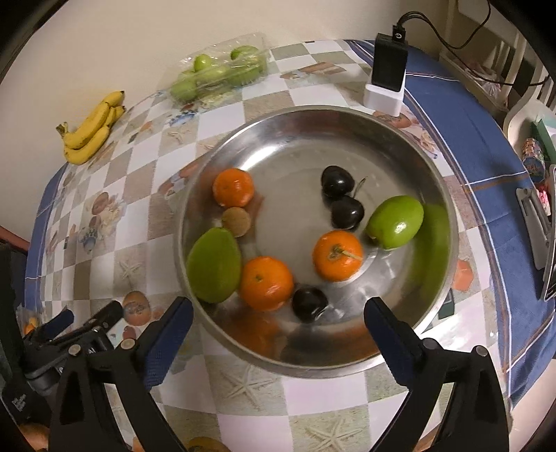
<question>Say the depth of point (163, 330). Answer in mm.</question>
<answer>Depth: 75 millimeters.</answer>
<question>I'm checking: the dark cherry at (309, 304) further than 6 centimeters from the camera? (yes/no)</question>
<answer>Yes</answer>
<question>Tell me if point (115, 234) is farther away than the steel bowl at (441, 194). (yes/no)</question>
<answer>Yes</answer>
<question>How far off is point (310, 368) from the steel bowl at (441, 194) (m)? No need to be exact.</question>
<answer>I'd say 0.17 meters.</answer>
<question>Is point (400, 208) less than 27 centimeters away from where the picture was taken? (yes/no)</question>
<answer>Yes</answer>
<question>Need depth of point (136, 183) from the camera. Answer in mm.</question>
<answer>The camera is 248 millimeters from point (136, 183).</answer>
